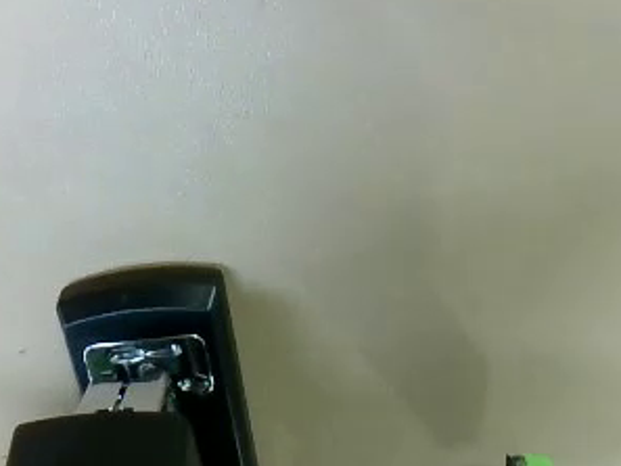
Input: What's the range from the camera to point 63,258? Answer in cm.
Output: 14.3 cm
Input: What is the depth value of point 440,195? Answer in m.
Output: 0.141 m
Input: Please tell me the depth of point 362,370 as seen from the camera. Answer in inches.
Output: 6.0 in
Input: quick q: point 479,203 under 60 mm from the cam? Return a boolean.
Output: false
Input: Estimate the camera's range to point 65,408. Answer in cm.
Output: 15.6 cm
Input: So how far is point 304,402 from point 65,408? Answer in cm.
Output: 5.2 cm
